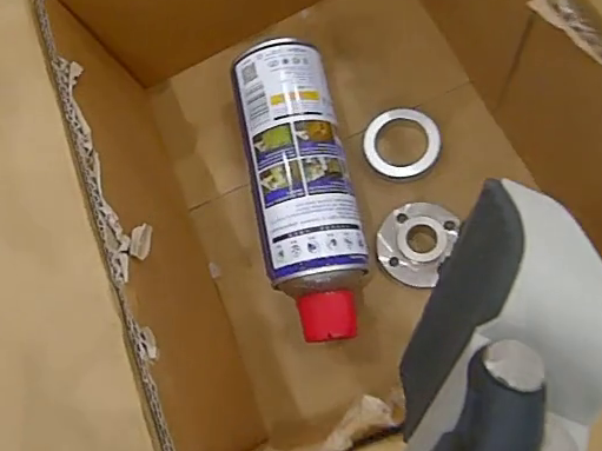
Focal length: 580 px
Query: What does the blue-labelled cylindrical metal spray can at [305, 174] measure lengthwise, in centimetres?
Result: 19.7 centimetres
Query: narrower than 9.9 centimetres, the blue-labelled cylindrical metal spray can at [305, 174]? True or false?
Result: true
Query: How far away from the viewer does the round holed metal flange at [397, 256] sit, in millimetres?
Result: 374 millimetres
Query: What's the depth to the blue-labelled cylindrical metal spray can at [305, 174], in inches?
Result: 14.0 inches
